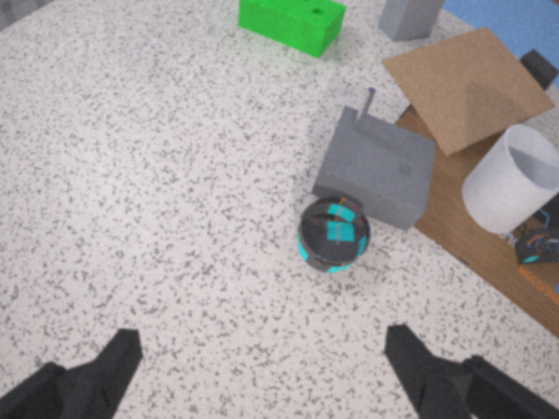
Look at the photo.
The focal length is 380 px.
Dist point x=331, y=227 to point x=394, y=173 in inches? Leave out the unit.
2.7
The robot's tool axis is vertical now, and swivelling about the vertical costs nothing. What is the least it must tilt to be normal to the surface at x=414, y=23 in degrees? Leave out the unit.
90
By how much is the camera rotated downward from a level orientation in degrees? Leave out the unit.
61
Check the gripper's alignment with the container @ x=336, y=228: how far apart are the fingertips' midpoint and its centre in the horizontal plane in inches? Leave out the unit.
4.7
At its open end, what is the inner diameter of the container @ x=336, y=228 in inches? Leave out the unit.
2.1
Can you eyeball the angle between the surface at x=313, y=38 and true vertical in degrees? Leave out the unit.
0
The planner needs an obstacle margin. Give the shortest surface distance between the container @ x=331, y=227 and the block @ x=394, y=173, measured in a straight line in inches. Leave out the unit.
0.4
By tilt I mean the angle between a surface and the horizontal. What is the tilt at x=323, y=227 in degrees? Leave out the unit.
0
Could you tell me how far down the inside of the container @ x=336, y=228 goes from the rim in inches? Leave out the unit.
0.9
